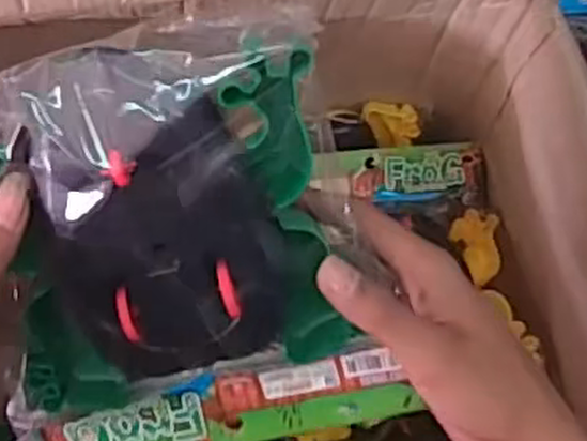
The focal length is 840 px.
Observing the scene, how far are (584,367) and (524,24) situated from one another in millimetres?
219

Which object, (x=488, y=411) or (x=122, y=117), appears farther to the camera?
(x=488, y=411)

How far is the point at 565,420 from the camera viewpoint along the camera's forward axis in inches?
14.19

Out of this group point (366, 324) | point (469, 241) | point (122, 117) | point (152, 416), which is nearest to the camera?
point (122, 117)

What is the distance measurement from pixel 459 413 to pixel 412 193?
366mm

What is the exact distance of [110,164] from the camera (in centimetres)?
31.2

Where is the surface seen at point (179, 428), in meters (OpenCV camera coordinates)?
(-0.056, 0.101, 0.408)

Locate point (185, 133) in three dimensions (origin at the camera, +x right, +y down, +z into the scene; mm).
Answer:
(-42, -34, 322)

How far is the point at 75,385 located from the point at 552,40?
1.117ft

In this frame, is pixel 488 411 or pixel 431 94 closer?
pixel 488 411

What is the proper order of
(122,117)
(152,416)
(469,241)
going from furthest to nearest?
1. (469,241)
2. (152,416)
3. (122,117)

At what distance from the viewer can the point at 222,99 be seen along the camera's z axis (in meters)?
0.319

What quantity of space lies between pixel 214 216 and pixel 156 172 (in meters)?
0.030

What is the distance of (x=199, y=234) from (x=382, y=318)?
0.267 ft

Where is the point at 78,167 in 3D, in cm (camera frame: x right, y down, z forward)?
(-8.2, -2.0, 31.4)

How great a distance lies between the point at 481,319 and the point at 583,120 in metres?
0.189

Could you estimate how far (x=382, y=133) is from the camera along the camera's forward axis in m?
0.725

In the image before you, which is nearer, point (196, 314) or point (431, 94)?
point (196, 314)

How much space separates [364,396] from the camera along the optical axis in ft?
1.327

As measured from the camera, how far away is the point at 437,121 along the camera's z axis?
0.714m

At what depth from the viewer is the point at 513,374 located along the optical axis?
0.359 metres

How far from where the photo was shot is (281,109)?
0.321 metres

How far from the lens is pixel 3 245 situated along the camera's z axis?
0.322 metres
